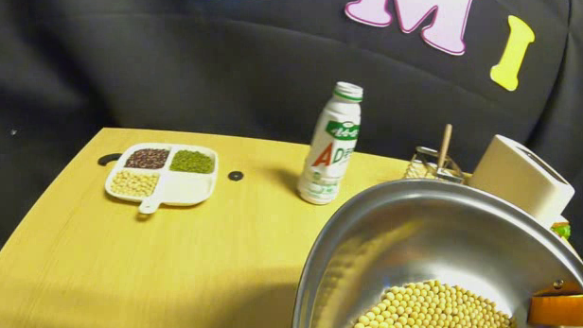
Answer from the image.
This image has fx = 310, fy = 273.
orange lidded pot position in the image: Not in this picture.
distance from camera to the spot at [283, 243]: 36.9 centimetres.
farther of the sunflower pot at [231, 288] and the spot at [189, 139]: Sunflower pot not found.
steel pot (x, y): [435, 245]
